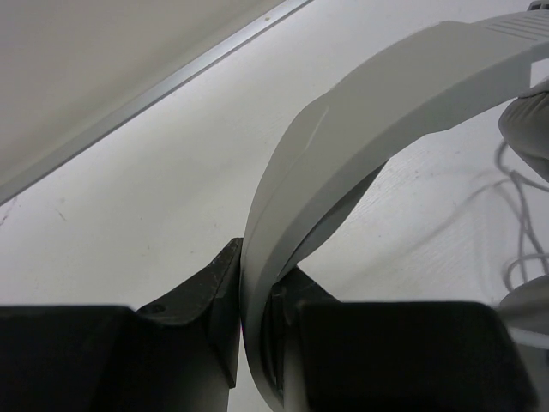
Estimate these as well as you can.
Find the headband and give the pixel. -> (343, 137)
